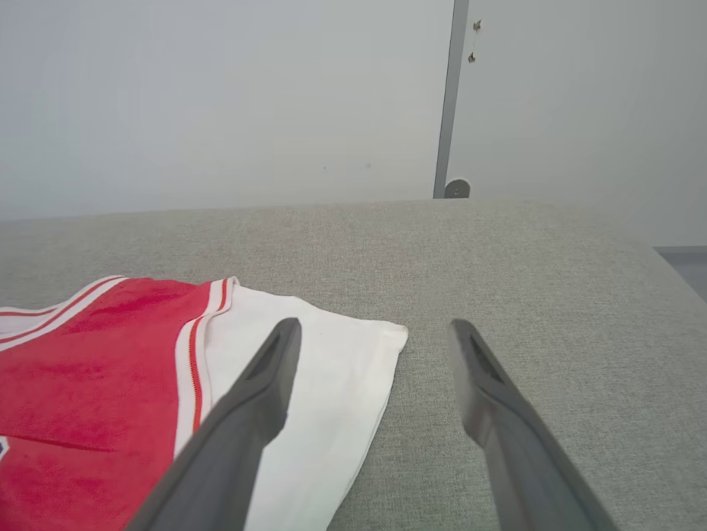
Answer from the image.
By how much does the camera's distance to the spot at pixel 200,10 exceed its distance to the spot at pixel 507,327? -> roughly 16.9 centimeters
what depth is the spot at pixel 495,73 at -> roughly 51.8 centimeters
What's the camera depth reading for the spot at pixel 222,158? -> roughly 52.1 centimeters
Need depth of the spot at pixel 557,477 from the camera. -> roughly 6.0 centimeters
distance from camera to the spot at pixel 134,497? -> roughly 16.1 centimeters
What's the depth to the spot at pixel 170,339? -> roughly 22.0 centimeters
Between the spot at pixel 222,158 and the spot at pixel 495,73, what's the distance? -> roughly 40.0 centimeters
